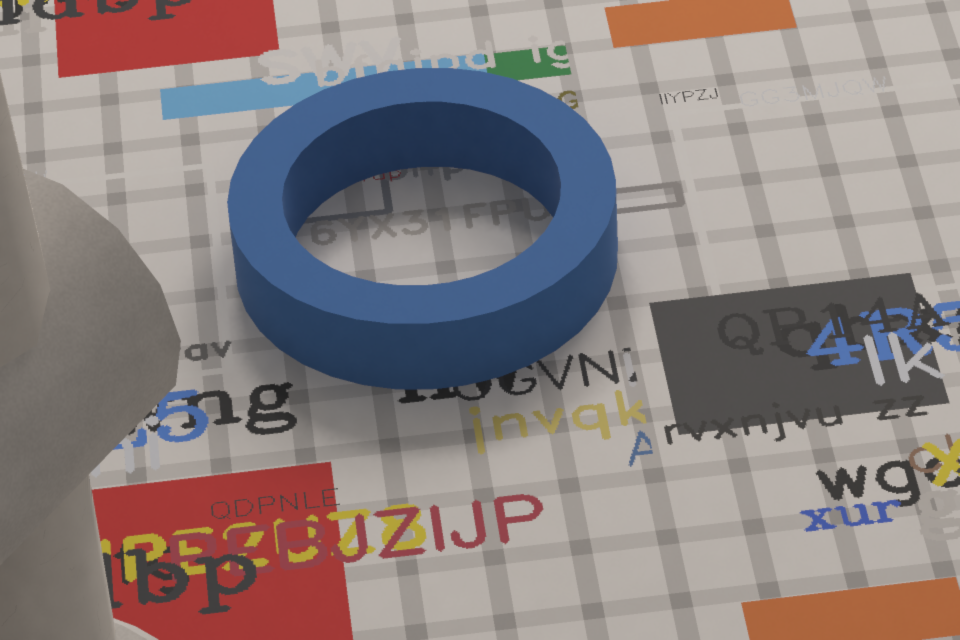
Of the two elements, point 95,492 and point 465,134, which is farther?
point 465,134

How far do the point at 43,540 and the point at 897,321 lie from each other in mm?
298

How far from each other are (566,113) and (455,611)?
168 millimetres

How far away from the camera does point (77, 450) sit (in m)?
0.781

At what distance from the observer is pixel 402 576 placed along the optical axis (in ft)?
3.119

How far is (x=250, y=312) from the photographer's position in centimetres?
102.2

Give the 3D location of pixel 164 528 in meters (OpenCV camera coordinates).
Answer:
(-0.081, 0.054, 0.967)

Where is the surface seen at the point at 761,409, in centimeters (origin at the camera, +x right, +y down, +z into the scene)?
(7.4, 2.4, 98.8)

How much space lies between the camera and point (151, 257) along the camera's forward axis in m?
1.044

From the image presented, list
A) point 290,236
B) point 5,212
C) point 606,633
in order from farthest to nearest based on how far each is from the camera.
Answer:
point 290,236 → point 606,633 → point 5,212

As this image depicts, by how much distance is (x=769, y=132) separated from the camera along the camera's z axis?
1070mm

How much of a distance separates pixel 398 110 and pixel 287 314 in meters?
0.082

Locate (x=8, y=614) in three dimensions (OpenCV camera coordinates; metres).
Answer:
(-0.101, 0.063, 0.807)

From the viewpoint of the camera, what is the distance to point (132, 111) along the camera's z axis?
3.578 feet

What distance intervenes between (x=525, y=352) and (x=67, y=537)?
22.3 cm

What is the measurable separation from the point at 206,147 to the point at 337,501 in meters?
0.149

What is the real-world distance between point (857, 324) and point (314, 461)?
152mm

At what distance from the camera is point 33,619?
0.810 metres

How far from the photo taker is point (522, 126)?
3.413ft

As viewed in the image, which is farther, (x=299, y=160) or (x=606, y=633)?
(x=299, y=160)

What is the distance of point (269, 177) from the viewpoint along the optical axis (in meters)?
1.029

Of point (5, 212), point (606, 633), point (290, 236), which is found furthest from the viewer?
point (290, 236)

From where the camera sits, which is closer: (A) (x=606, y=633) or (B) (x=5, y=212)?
(B) (x=5, y=212)
